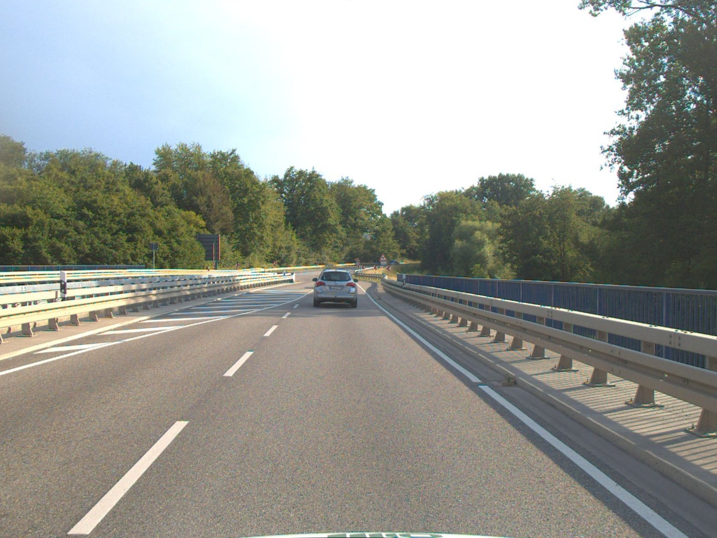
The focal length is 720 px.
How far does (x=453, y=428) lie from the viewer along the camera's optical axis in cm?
705

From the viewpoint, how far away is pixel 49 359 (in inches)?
457

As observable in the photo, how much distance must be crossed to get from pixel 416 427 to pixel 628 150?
4581 centimetres

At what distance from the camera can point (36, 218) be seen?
7206cm

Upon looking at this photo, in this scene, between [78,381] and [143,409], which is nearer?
[143,409]

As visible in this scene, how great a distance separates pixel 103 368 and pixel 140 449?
5056mm

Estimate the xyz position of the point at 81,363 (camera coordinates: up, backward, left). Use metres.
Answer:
(-1.42, -11.37, 4.37)

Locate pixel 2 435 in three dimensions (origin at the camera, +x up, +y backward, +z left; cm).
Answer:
(-140, -635, 315)

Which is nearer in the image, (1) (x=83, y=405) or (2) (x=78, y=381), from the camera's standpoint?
(1) (x=83, y=405)

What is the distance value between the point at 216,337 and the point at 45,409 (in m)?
8.12

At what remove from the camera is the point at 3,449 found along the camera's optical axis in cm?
599

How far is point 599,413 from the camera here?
7334 mm

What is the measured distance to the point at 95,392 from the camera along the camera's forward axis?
8.74 metres

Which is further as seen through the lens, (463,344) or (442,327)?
(442,327)

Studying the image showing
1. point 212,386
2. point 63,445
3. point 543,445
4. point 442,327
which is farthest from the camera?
point 442,327

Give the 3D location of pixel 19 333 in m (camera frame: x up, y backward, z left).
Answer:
(-1.30, -15.12, 7.14)

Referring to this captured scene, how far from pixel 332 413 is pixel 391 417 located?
663 mm

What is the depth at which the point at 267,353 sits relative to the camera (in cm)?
1305

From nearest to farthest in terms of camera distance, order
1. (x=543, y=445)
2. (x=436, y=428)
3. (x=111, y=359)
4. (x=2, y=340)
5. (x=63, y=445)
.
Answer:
(x=63, y=445) → (x=543, y=445) → (x=436, y=428) → (x=111, y=359) → (x=2, y=340)

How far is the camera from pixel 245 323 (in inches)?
796

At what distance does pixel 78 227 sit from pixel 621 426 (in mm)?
78325

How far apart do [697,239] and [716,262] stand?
15.9 feet

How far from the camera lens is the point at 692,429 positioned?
6557 millimetres
